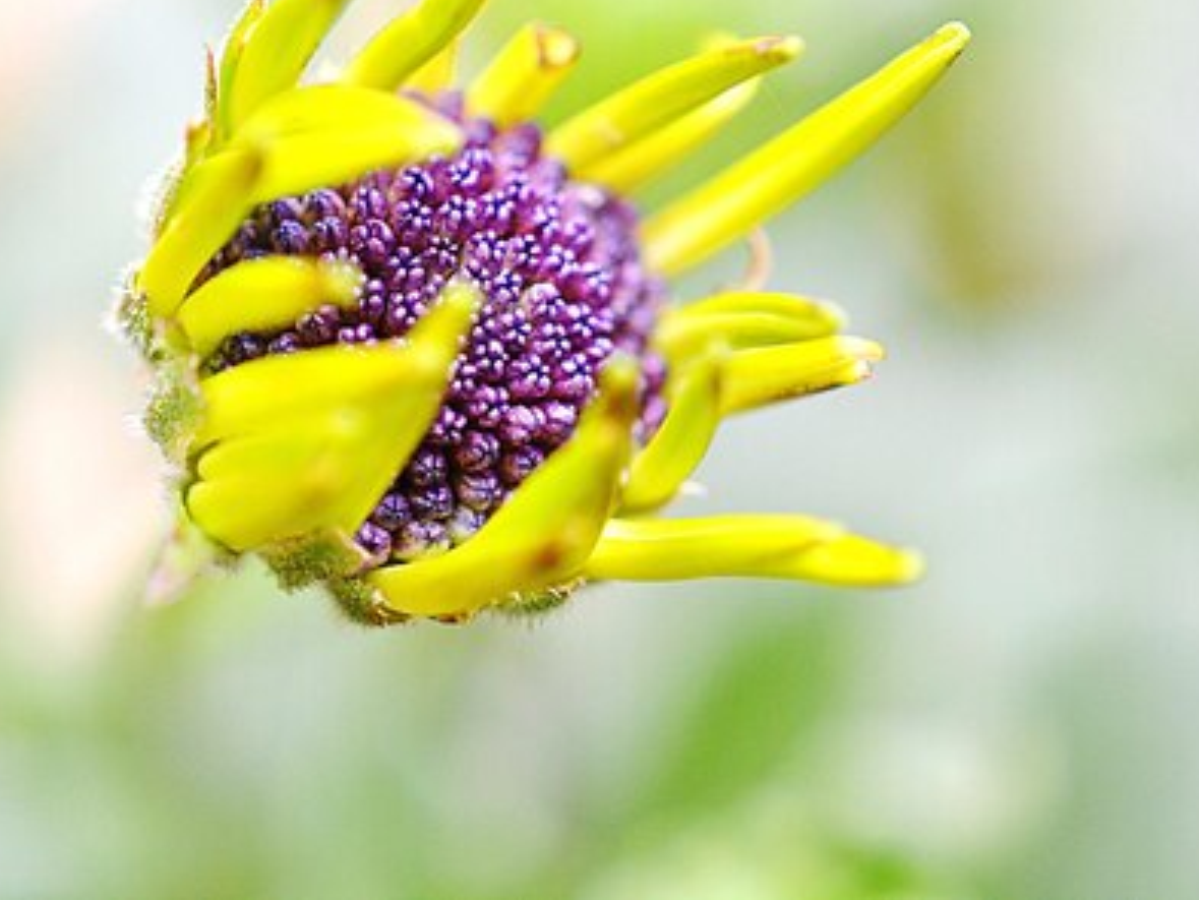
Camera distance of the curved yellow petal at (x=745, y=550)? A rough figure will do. 115mm.
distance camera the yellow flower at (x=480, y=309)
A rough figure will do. 119mm.
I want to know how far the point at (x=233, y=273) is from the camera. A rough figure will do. 115mm.
